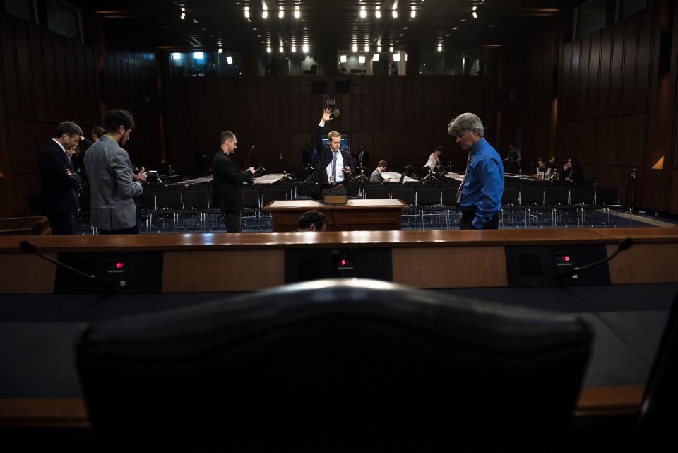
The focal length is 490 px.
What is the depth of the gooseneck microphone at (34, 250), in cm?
181.6
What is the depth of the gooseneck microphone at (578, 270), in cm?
183.0
